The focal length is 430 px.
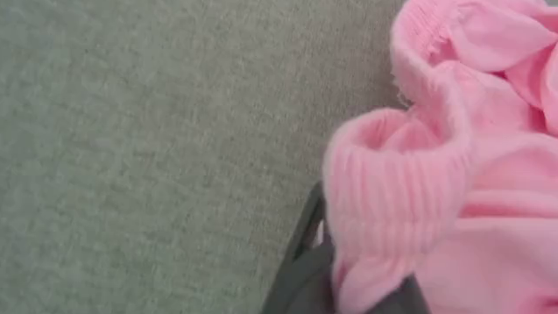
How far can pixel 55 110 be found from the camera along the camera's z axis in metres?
0.16

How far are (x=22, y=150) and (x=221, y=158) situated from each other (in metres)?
0.06

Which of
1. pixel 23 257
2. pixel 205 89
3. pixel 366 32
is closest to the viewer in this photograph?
pixel 23 257

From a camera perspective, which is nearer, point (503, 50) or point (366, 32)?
point (503, 50)

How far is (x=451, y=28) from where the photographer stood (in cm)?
17.1

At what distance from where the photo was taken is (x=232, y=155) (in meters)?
0.17

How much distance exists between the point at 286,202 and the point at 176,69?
0.07m

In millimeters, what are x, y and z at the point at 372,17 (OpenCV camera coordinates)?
(48, -72, 218)

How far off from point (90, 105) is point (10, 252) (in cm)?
5.2

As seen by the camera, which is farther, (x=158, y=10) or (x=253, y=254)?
(x=158, y=10)

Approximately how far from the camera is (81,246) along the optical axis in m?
0.15

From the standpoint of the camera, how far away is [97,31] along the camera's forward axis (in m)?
0.17

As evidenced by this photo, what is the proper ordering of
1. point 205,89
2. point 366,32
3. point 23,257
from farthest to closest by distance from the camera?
point 366,32, point 205,89, point 23,257

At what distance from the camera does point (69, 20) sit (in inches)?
6.84

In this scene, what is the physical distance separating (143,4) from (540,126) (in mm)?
187

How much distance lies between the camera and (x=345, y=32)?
0.683 feet

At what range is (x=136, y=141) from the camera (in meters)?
0.17

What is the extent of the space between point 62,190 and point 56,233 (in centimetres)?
1.4

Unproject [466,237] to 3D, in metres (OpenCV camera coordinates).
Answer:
(0.069, 0.030, 0.154)

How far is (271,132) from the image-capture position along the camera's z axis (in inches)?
7.03

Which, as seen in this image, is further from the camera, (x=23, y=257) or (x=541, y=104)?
(x=541, y=104)

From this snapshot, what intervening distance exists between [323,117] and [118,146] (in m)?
0.08

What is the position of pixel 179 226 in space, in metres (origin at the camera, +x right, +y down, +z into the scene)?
(-0.034, 0.024, 0.160)
